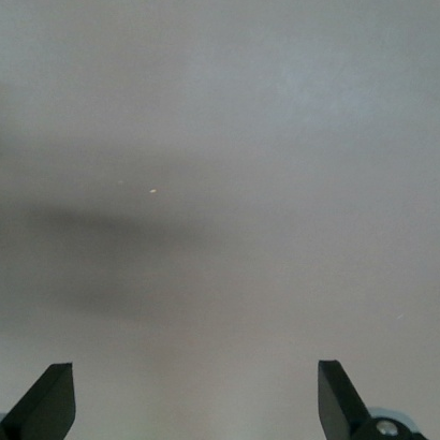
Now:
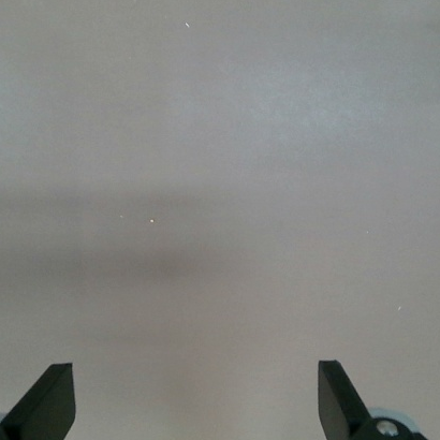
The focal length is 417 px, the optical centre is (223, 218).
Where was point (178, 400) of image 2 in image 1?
[157, 380]
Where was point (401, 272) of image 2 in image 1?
[409, 279]
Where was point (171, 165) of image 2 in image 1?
[182, 133]
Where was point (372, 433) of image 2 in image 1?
on the gripper
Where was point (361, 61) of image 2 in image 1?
[405, 48]
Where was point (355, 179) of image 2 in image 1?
[377, 176]
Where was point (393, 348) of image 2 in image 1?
[386, 355]
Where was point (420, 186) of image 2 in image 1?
out of view
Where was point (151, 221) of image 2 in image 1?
[153, 191]
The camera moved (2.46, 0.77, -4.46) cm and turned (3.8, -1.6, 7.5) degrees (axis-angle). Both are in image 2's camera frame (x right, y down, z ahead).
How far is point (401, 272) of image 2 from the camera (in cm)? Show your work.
Same point in image 1: (409, 279)
Lens distortion: small
With the camera's turn undone = (409, 279) rotated by (-3.8, 1.6, -7.5) degrees = (433, 282)
Disparity in x = 433 - 401 = 32 px
Pixels from centre = 433 - 223 = 210 px
Depth = (focal length * move right - pixels from centre * move ahead) / disparity = (417 * 2.46 - 210 * (-4.46)) / 32 = (1025.82 - (-936.6)) / 32 = 1962.42 / 32 = 61.3 cm
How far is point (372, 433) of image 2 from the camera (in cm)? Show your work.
Same point in image 1: it moves with the camera, so can't triangulate
Depth by eye ~ 10.5 cm
